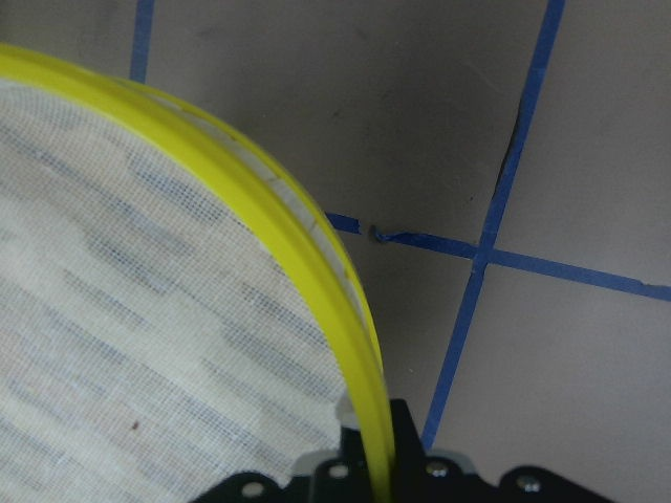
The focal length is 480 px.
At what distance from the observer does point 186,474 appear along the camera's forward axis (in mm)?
154

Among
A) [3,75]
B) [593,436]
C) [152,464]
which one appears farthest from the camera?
[593,436]

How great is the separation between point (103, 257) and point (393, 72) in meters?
0.21

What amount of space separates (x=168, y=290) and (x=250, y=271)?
0.086ft

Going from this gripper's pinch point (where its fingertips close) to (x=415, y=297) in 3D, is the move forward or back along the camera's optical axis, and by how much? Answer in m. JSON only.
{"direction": "forward", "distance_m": 0.169}

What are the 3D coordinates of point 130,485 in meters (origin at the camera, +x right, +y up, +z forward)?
(-0.068, -0.077, 0.156)

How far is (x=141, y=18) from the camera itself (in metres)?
0.29

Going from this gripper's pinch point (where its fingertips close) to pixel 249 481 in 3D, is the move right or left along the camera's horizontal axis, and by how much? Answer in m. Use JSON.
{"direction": "left", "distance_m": 0.031}

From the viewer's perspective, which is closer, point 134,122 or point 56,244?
point 134,122

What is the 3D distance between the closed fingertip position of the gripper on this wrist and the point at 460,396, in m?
0.20

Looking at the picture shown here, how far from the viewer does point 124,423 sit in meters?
0.15

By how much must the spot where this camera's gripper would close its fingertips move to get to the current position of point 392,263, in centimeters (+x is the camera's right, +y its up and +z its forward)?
(2.3, 5.0, 16.4)

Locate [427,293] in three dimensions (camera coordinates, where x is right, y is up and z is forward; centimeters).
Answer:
(5.8, -3.1, 32.8)

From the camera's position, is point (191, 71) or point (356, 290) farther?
point (191, 71)

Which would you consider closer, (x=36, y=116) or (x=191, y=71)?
(x=36, y=116)

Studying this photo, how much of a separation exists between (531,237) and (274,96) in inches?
7.37

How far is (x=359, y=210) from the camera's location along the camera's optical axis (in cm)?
31.6

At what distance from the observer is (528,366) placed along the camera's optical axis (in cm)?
33.7

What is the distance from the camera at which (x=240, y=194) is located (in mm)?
107

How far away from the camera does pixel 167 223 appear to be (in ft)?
0.45

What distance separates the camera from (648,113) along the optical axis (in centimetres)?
29.7

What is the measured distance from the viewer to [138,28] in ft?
0.96

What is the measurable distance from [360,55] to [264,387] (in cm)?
21.8

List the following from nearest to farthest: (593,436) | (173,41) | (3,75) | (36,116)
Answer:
1. (3,75)
2. (36,116)
3. (173,41)
4. (593,436)

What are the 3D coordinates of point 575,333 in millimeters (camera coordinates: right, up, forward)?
(158, -58, 328)

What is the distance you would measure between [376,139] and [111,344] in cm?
20.7

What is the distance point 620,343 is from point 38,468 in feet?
1.10
